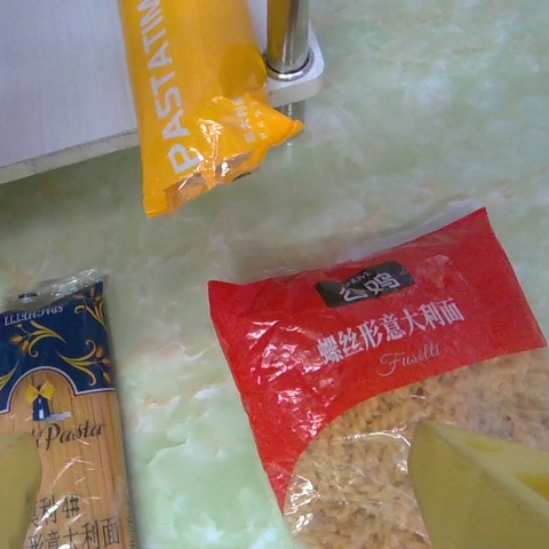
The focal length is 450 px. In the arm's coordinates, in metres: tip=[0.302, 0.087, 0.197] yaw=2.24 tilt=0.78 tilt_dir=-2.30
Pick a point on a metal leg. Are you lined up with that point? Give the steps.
Metal leg: pixel (288, 36)
Spot straight below the gripper: (273, 436)
Error right in the picture ≈ 0.026 m
Error up in the picture ≈ 0.202 m
Picture right, in the arm's axes = (cos(yaw), sin(yaw)) = (cos(2.24), sin(2.24)) = (-0.620, 0.784)
Picture up, in the arm's axes = (-sin(yaw), cos(yaw)) = (-0.784, -0.620)
Move = error right * picture right + error up * picture up = 0.026 * (-0.620, 0.784) + 0.202 * (-0.784, -0.620) = (-0.174, -0.105) m
New position = tip + move = (0.302, 0.087) + (-0.174, -0.105) = (0.128, -0.018) m
Length of the move = sqrt((-0.174)^2 + (-0.105)^2) = 0.203 m
Lined up (within 0.02 m)? 0.203 >= 0.02, so no
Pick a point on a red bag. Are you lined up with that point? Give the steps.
Red bag: pixel (384, 366)
Spot straight below the gripper: (273, 436)
Error right in the picture ≈ 0.057 m
Error up in the picture ≈ 0.030 m
Picture right, in the arm's axes = (cos(yaw), sin(yaw)) = (cos(2.24), sin(2.24)) = (-0.620, 0.784)
Picture up, in the arm's axes = (-sin(yaw), cos(yaw)) = (-0.784, -0.620)
Move = error right * picture right + error up * picture up = 0.057 * (-0.620, 0.784) + 0.030 * (-0.784, -0.620) = (-0.059, 0.026) m
New position = tip + move = (0.302, 0.087) + (-0.059, 0.026) = (0.243, 0.113) m
Length of the move = sqrt((-0.059)^2 + 0.026^2) = 0.064 m
Lined up (within 0.02 m)? 0.064 >= 0.02, so no
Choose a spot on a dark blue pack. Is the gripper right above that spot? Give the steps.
Dark blue pack: pixel (52, 388)
Spot straight below the gripper: (273, 436)
Error right in the picture ≈ -0.130 m
Error up in the picture ≈ 0.029 m
Picture right, in the arm's axes = (cos(yaw), sin(yaw)) = (cos(2.24), sin(2.24)) = (-0.620, 0.784)
Picture up, in the arm's axes = (-sin(yaw), cos(yaw)) = (-0.784, -0.620)
Move = error right * picture right + error up * picture up = -0.130 * (-0.620, 0.784) + 0.029 * (-0.784, -0.620) = (0.058, -0.120) m
New position = tip + move = (0.302, 0.087) + (0.058, -0.120) = (0.360, -0.033) m
Length of the move = sqrt(0.058^2 + (-0.120)^2) = 0.133 m
Lined up (within 0.02 m)? 0.133 >= 0.02, so no
